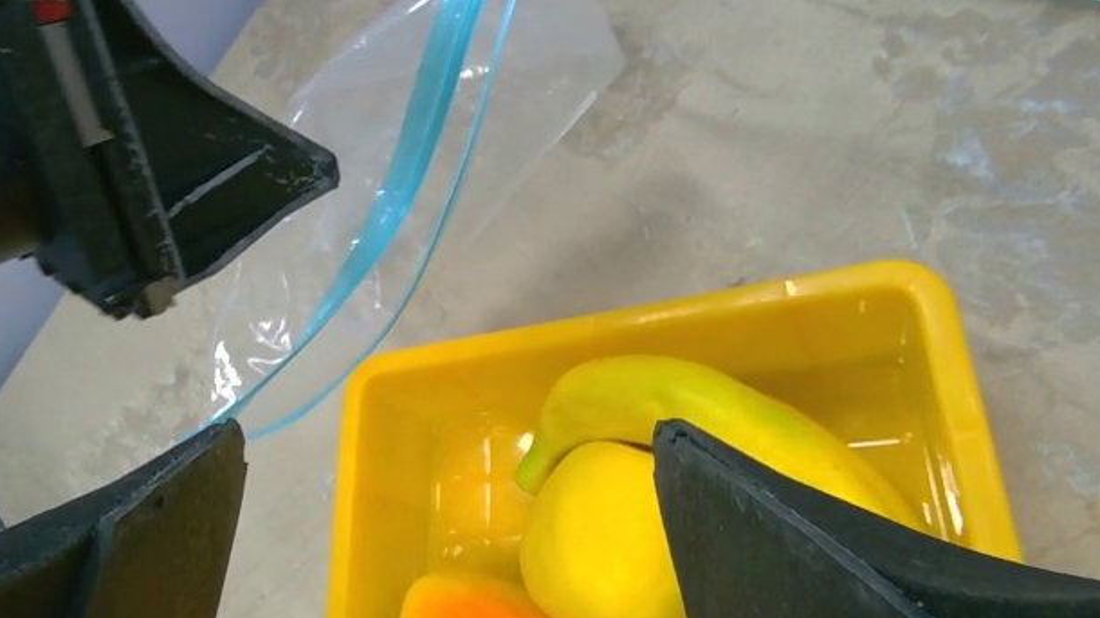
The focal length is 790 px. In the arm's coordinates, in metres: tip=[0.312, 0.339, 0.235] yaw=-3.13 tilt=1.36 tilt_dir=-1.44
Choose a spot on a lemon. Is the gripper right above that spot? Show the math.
Lemon: pixel (594, 559)
Spot straight below the gripper: (718, 592)
Offset right in the image ≈ -0.025 m
Offset up in the image ≈ 0.003 m
Image right, in the arm's axes = (cos(yaw), sin(yaw)) = (cos(-3.13), sin(-3.13)) = (-1.000, -0.012)
Image up, in the arm's axes = (-sin(yaw), cos(yaw)) = (0.012, -1.000)
Move = offset right × image right + offset up × image up = -0.025 × (-1.000, -0.012) + 0.003 × (0.012, -1.000) = (0.025, -0.003) m
Goal = tip + move = (0.312, 0.339) + (0.025, -0.003) = (0.337, 0.336) m
Length of the move = √(0.025² + (-0.003)²) = 0.025 m
Lined up (within 0.02 m)? 0.025 ≥ 0.02, so no
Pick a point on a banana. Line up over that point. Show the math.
Banana: pixel (615, 395)
Spot straight below the gripper: (718, 592)
Offset right in the image ≈ -0.011 m
Offset up in the image ≈ 0.061 m
Image right, in the arm's axes = (cos(yaw), sin(yaw)) = (cos(-3.13), sin(-3.13)) = (-1.000, -0.012)
Image up, in the arm's axes = (-sin(yaw), cos(yaw)) = (0.012, -1.000)
Move = offset right × image right + offset up × image up = -0.011 × (-1.000, -0.012) + 0.061 × (0.012, -1.000) = (0.012, -0.061) m
Goal = tip + move = (0.312, 0.339) + (0.012, -0.061) = (0.324, 0.278) m
Length of the move = √(0.012² + (-0.061)²) = 0.062 m
Lined up before the move (within 0.02 m)? 0.062 ≥ 0.02, so no
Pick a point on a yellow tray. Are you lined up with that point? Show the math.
Yellow tray: pixel (844, 337)
Spot straight below the gripper: (718, 592)
Offset right in the image ≈ 0.069 m
Offset up in the image ≈ 0.079 m
Image right, in the arm's axes = (cos(yaw), sin(yaw)) = (cos(-3.13), sin(-3.13)) = (-1.000, -0.012)
Image up, in the arm's axes = (-sin(yaw), cos(yaw)) = (0.012, -1.000)
Move = offset right × image right + offset up × image up = 0.069 × (-1.000, -0.012) + 0.079 × (0.012, -1.000) = (-0.068, -0.080) m
Goal = tip + move = (0.312, 0.339) + (-0.068, -0.080) = (0.244, 0.259) m
Length of the move = √((-0.068)² + (-0.080)²) = 0.105 m
Lined up (within 0.02 m)? 0.105 ≥ 0.02, so no
